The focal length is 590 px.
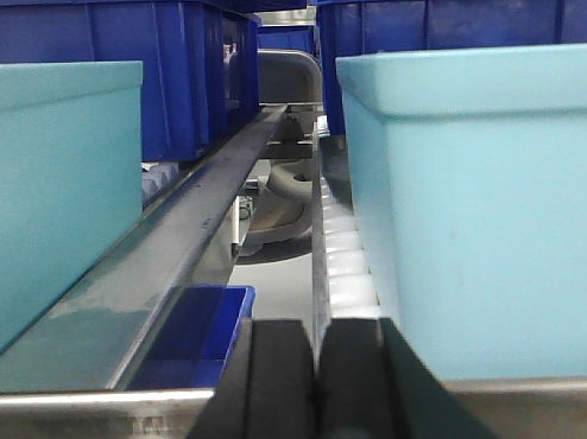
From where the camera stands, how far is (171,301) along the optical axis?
0.296m

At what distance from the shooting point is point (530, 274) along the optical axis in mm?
211

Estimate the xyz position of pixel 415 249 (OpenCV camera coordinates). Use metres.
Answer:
(0.044, 0.011, 0.213)

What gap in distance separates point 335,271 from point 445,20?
40.6cm

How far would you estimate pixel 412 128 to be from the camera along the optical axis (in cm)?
20.0

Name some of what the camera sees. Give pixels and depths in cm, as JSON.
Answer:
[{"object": "aqua bins", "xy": [528, 230], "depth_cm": 20.5}]

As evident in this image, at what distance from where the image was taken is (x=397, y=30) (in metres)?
0.630

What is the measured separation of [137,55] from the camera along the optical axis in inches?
22.84

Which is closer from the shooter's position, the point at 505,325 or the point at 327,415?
the point at 327,415

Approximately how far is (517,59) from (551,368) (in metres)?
0.120

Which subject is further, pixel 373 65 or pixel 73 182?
pixel 73 182

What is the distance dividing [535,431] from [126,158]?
30.6 cm

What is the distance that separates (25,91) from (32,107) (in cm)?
1.1

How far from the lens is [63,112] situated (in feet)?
1.042

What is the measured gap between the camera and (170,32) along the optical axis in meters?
0.576

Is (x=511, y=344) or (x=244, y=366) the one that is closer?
(x=244, y=366)

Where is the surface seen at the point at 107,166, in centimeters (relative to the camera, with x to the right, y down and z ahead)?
(-11.7, -3.4, 37.5)

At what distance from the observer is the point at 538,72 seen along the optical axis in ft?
0.607
